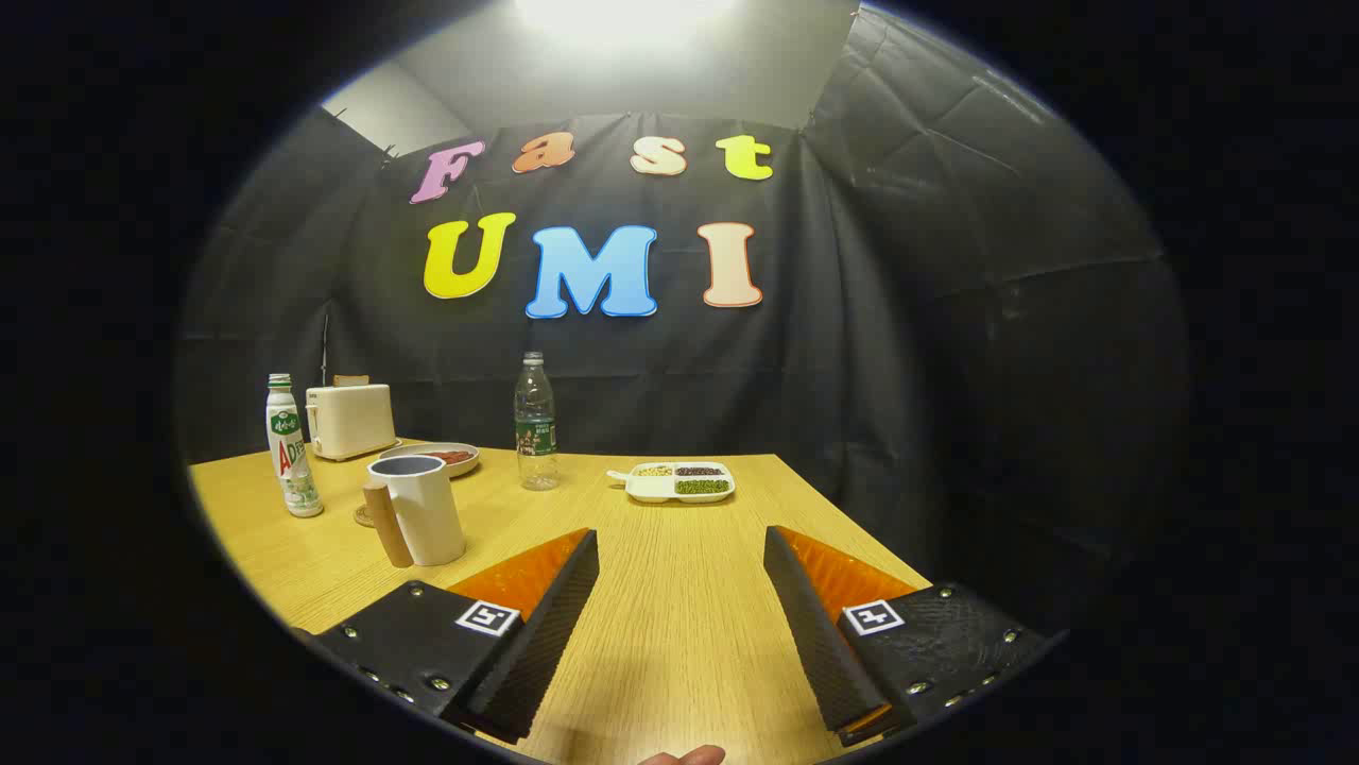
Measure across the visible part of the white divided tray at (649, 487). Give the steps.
Physical size ≈ 14.8 cm
Edge pixels: (624, 482), (734, 482)
Apparent size = 734 - 624 = 110 px
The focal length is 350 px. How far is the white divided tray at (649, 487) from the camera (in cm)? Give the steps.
Depth = focal length · physical size / apparent size = 350 · 14.8 / 110 = 47.1 cm
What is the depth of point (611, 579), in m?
0.24
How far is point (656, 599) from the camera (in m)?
0.22
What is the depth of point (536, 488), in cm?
45.5
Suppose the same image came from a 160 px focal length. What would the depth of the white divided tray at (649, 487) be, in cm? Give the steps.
Depth = focal length · physical size / apparent size = 160 · 14.8 / 110 = 21.5 cm
